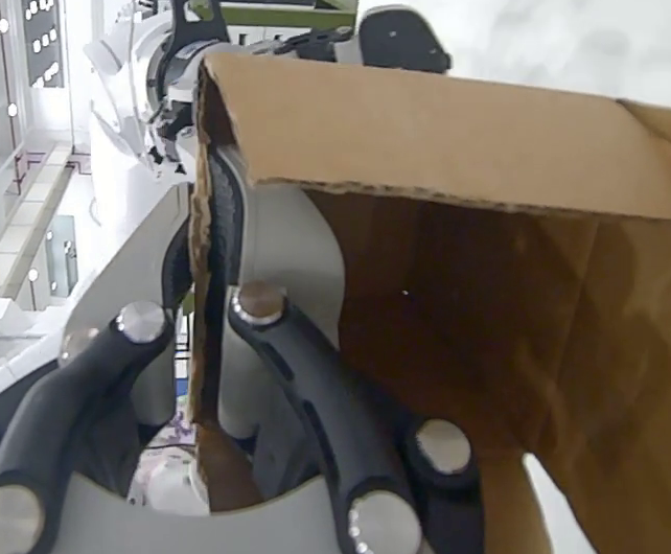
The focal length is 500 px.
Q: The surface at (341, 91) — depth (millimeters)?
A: It's roughly 92 mm from the lens.
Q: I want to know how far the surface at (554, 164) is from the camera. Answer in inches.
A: I'd say 3.5 in.
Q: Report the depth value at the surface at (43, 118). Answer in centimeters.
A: Close to 602.9 cm.
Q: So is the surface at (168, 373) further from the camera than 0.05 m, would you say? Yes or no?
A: yes
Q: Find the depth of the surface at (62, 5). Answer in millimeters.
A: The depth is 5594 mm.
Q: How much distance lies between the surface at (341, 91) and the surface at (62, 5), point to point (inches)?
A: About 295.7 in.
